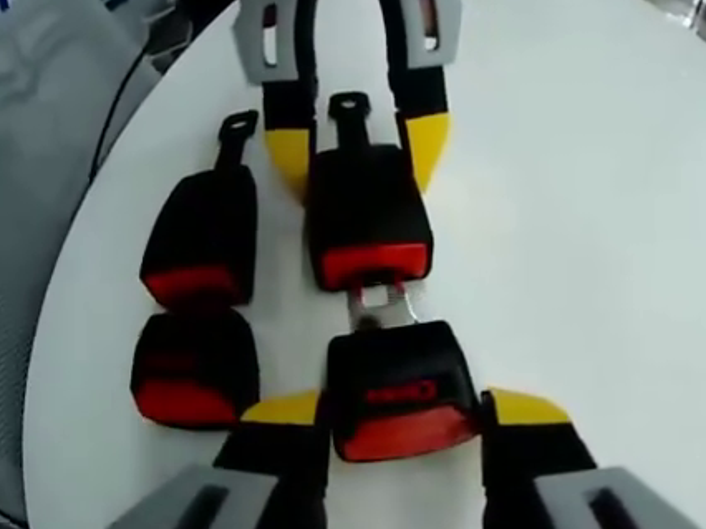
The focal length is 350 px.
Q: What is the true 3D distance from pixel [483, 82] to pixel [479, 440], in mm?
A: 255 mm.
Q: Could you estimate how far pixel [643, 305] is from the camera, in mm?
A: 136 mm.
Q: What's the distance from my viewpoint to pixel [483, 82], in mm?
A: 241 mm.
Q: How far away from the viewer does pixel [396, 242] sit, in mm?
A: 136 mm.
